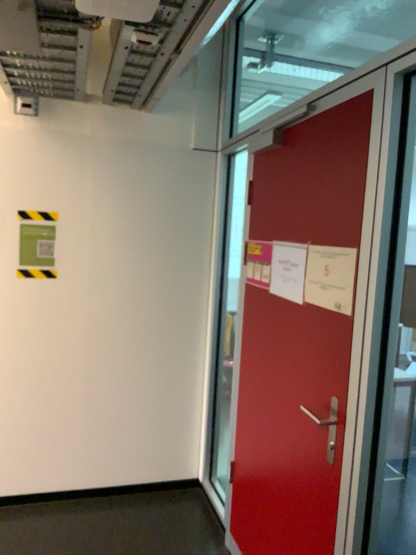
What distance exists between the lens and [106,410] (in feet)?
9.21

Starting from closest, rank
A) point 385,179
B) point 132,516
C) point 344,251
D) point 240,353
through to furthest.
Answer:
point 385,179 → point 344,251 → point 240,353 → point 132,516

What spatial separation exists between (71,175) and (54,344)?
3.18ft

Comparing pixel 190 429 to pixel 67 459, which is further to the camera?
pixel 190 429

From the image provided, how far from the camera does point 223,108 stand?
9.20 ft

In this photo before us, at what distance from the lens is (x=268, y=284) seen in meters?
2.07

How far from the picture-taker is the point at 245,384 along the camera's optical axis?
7.55ft

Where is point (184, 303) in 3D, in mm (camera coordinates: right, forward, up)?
(-142, 2891, -199)

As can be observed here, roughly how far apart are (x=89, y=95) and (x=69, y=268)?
949 mm

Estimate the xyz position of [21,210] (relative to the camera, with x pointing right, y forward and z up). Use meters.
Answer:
(-1.02, 2.56, 0.34)

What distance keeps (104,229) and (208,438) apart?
1434 mm

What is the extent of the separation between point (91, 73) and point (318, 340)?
68.1 inches

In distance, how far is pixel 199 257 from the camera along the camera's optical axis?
9.50 ft

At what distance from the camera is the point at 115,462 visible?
112 inches

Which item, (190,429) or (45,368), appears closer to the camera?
(45,368)

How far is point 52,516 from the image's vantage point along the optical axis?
263 centimetres

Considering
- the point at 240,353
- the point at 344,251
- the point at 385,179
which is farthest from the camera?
the point at 240,353

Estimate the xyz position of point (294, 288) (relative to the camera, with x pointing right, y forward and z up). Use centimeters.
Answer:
(34, 182, -7)

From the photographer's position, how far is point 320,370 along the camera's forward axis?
1.62 metres

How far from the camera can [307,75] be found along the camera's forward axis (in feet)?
12.2

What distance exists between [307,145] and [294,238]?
1.17ft

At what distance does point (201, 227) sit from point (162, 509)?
169 cm

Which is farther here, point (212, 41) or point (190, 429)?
point (190, 429)
